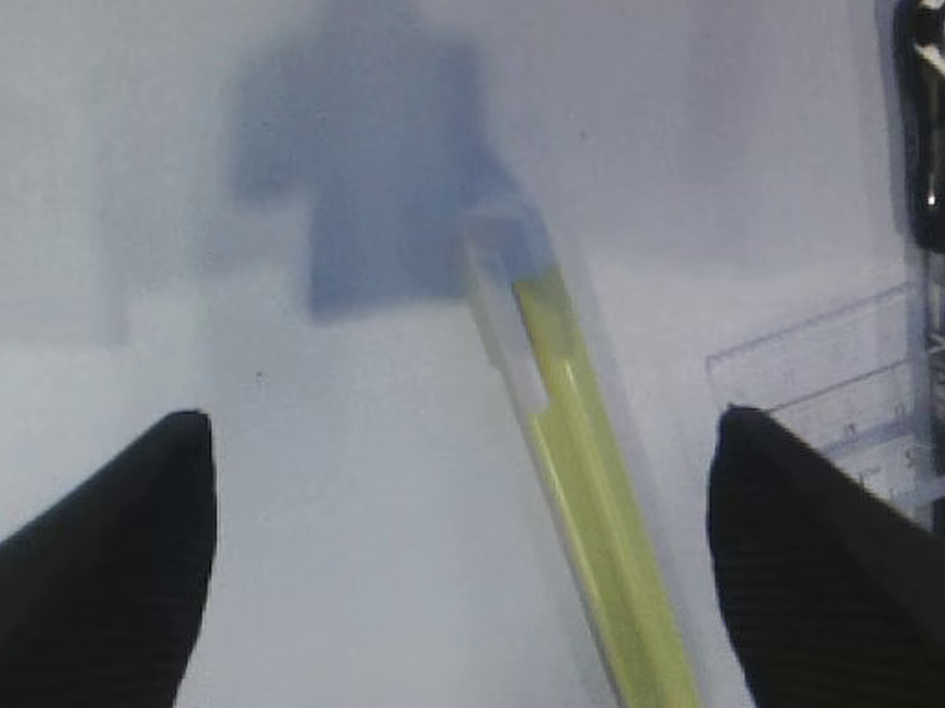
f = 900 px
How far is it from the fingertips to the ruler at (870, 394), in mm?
95
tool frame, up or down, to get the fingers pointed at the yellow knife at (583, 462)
down
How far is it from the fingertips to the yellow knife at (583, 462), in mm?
47
